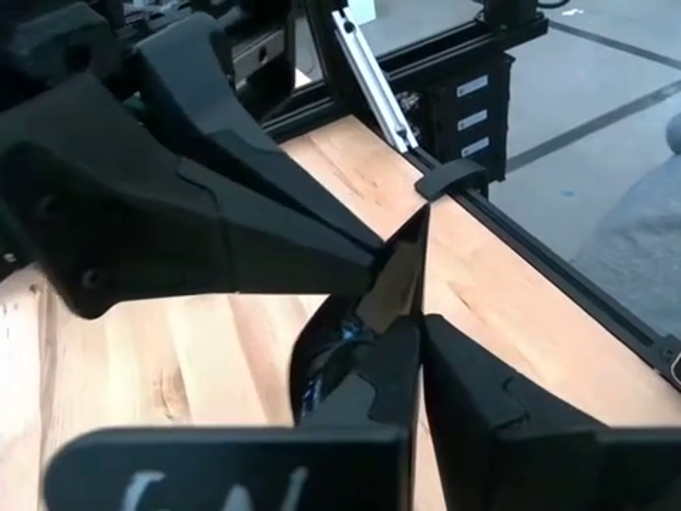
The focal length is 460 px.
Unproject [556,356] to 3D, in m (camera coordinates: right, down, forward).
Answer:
(0.127, 0.059, 0.258)

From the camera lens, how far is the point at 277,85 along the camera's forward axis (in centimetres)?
19.7

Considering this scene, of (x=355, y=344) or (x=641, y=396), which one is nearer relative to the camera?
(x=355, y=344)

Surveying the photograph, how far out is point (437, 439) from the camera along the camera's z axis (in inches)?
3.41

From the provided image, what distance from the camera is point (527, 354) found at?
0.264 m

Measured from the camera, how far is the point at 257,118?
194 mm

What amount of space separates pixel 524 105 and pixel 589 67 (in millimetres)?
463

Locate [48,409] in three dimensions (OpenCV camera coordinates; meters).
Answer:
(-0.195, 0.103, 0.322)

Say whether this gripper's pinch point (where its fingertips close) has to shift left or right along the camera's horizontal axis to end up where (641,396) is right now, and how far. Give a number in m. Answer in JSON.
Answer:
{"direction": "right", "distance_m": 0.141}

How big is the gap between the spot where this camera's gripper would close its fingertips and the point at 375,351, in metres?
0.028

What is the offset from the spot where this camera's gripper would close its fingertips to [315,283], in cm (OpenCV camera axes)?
(-2.5, -1.4, 0.4)

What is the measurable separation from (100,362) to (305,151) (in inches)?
10.80

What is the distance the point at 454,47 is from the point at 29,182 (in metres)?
0.553

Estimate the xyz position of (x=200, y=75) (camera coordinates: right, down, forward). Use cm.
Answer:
(-3.5, -4.6, 12.1)

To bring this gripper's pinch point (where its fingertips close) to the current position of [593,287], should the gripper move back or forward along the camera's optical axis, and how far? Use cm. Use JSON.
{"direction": "forward", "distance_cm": 17.5}

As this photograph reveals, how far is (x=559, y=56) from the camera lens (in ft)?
7.502

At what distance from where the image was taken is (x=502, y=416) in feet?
0.194

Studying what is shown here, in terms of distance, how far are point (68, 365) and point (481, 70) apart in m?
0.522

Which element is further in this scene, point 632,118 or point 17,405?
point 632,118

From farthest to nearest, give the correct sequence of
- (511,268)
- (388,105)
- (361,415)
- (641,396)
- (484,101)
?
(484,101) > (388,105) > (511,268) > (641,396) > (361,415)

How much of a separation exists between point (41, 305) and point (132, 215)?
36.2cm

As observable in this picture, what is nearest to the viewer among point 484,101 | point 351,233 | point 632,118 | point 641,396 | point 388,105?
point 351,233

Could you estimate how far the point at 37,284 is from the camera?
1.406 ft

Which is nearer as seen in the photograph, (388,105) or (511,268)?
(511,268)

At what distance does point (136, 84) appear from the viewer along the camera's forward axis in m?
0.129

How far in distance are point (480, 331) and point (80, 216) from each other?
0.235 m

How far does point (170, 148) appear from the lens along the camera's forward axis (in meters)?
0.126
